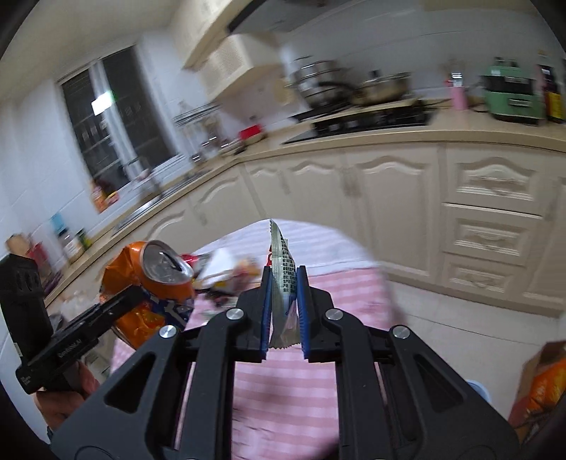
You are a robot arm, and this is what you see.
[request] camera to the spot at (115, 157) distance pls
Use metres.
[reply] 1.395 metres.
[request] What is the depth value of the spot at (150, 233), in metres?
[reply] 1.107 metres.
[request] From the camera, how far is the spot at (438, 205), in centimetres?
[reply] 64.3 centimetres.
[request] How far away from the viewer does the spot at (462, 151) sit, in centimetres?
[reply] 47.9 centimetres.
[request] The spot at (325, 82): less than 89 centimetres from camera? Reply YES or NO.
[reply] YES.
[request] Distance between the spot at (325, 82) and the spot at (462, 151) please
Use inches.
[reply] 20.9 inches.
